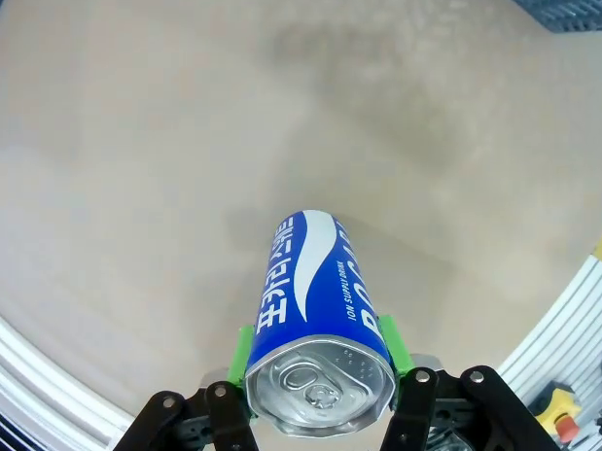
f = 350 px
Do you think the surface at column 179, row 412 or the surface at column 102, row 251 is closer to the camera?
the surface at column 179, row 412
quick q: the surface at column 580, row 262 farther from cam than the surface at column 314, row 330? Write 1 for yes and 0 for no.
1
camera to the surface at column 286, row 335 longer than camera to the surface at column 119, row 107? Write 1 for yes and 0 for no.
0
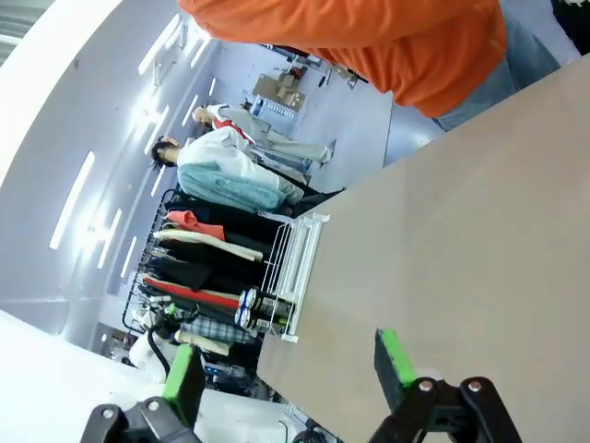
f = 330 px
Do you think the surface at column 523, row 185 or the surface at column 362, row 413 is closer to the camera?
the surface at column 523, row 185
quick q: the surface at column 443, row 107 farther from cam than the surface at column 551, row 296? Write 1 for yes and 0 for no.
1
camera to the surface at column 54, row 115 longer than camera to the surface at column 444, row 101? Write 1 for yes and 0 for no.
1
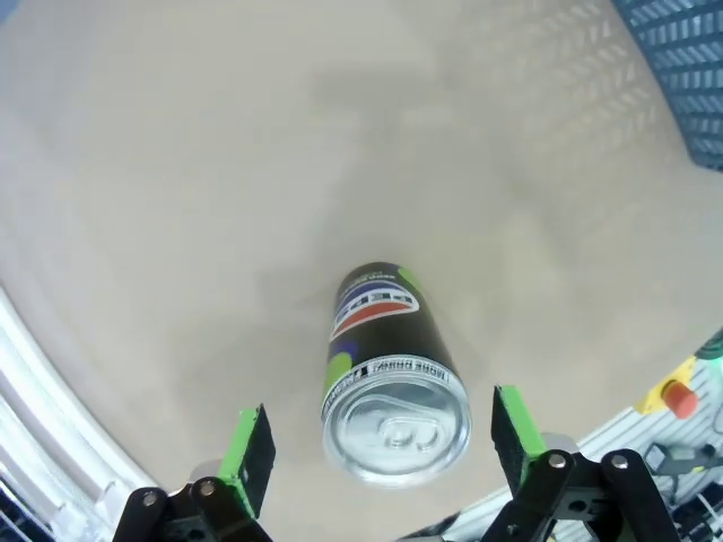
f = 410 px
Do you think the surface at column 36, row 443 or the surface at column 566, row 197 is closer to the camera?
the surface at column 566, row 197
quick q: the surface at column 153, row 217 farther from cam than the surface at column 142, row 518? Write 1 for yes and 0 for no.
1
